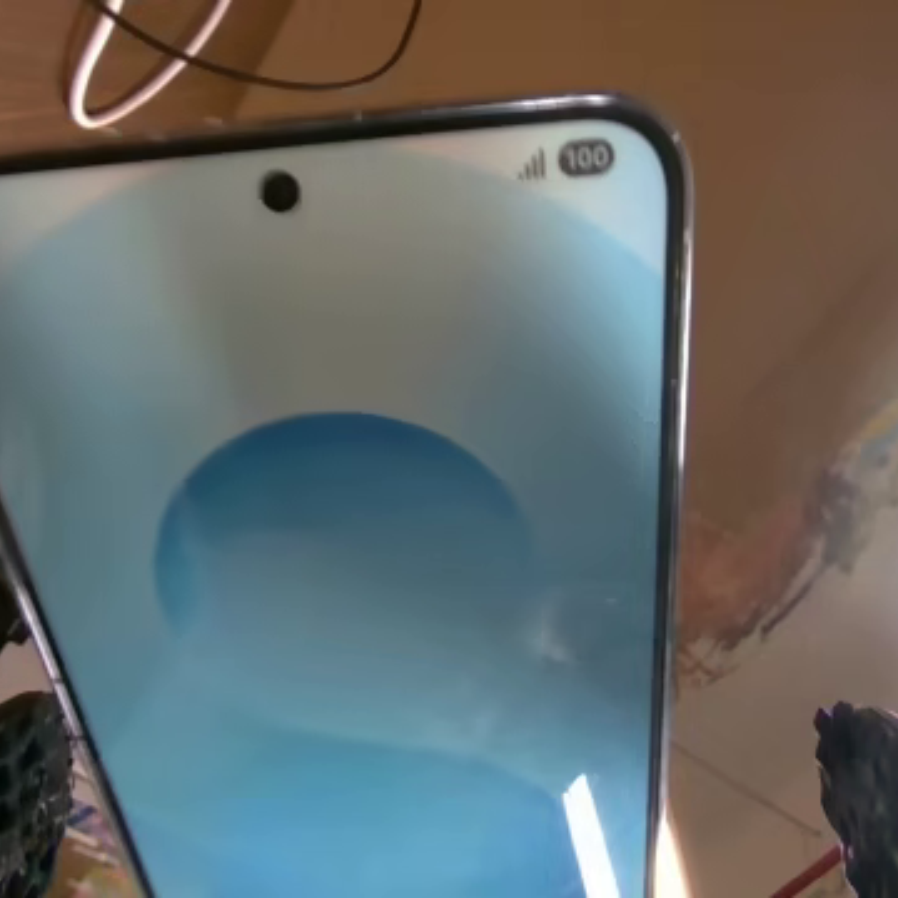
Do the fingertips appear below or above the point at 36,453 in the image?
below
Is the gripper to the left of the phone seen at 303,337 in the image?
no
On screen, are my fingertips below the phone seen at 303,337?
yes
